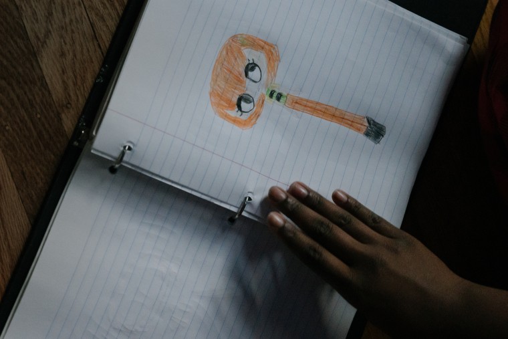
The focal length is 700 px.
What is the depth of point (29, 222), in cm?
54.6
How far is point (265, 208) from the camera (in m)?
0.559
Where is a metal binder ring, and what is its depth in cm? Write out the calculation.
Location: (240, 208)
Endpoints: (229, 224), (251, 193)
Size in the image = √((251 − 229)² + (224 − 193)²) = 38 px
Real size ≈ 3.0 cm
Distance = focal length × real size / size in the image = 700 × 3.0 / 38 = 55.3 cm
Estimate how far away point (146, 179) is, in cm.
55.1
